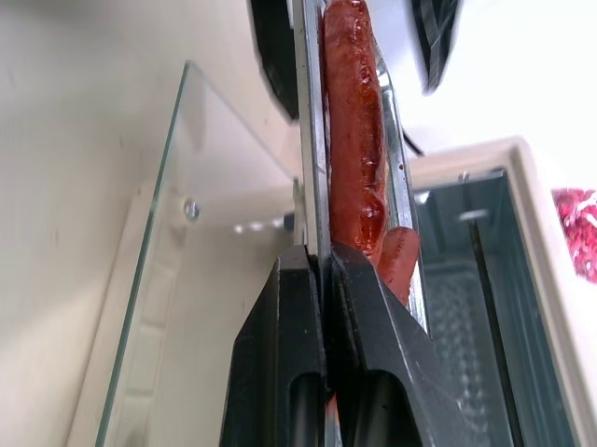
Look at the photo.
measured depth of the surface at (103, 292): 16.7 centimeters
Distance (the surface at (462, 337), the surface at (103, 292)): 25.1 centimeters
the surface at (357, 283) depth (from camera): 7.1 centimeters
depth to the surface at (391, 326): 6.3 centimeters
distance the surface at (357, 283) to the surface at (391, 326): 1.1 centimeters
